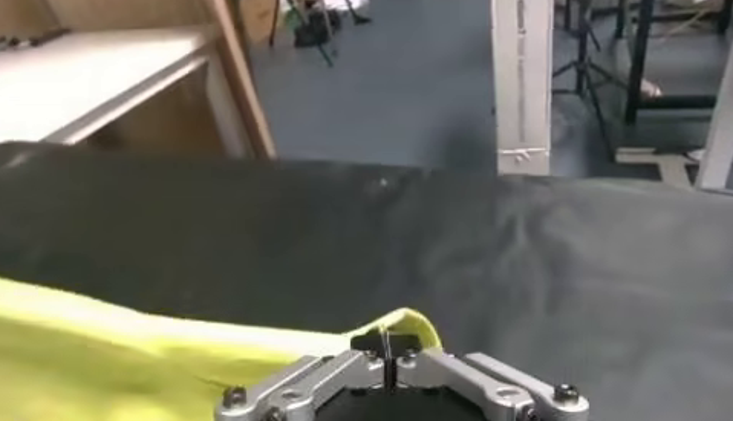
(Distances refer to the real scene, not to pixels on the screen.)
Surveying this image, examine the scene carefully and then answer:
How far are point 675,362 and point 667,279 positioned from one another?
0.226ft

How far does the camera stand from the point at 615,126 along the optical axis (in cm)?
198.5

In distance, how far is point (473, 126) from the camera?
2290mm

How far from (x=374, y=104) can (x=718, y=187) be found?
169.1 cm

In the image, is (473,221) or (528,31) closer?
(473,221)

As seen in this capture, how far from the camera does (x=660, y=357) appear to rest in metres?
0.29

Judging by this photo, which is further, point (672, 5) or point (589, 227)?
point (672, 5)

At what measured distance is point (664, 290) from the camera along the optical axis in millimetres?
330

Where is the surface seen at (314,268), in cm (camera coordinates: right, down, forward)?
(-4.2, 4.7, 40.6)

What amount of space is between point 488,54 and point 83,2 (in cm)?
214.6

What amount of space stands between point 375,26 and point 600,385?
380.8cm

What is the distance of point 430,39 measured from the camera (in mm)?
3348

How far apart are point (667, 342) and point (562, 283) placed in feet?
0.24

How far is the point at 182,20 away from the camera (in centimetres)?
150.4

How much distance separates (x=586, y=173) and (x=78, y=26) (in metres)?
1.75

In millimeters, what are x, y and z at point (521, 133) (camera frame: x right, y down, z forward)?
(337, -166, 1110)

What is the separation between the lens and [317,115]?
268.3 cm

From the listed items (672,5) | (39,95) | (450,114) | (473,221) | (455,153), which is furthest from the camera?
(672,5)

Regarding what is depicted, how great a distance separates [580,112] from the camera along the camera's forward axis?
2129mm

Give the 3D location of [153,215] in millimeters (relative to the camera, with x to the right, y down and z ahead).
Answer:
(-219, 5, 514)

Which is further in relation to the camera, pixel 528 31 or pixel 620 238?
pixel 528 31

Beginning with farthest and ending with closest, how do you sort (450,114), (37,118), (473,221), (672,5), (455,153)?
1. (672,5)
2. (450,114)
3. (455,153)
4. (37,118)
5. (473,221)

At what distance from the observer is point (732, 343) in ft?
0.95
